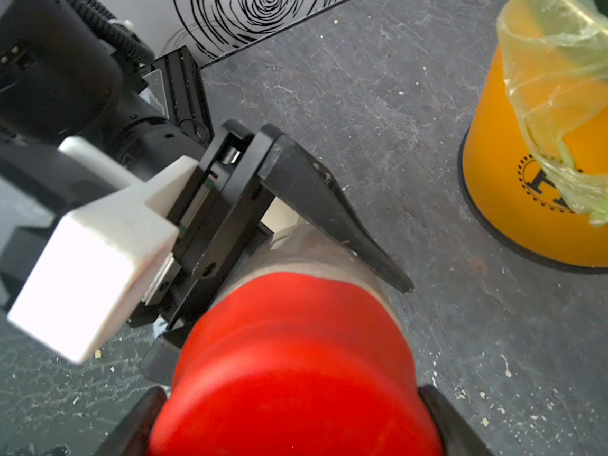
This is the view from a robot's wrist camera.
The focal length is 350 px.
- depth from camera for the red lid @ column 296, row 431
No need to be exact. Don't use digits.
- seven centimetres
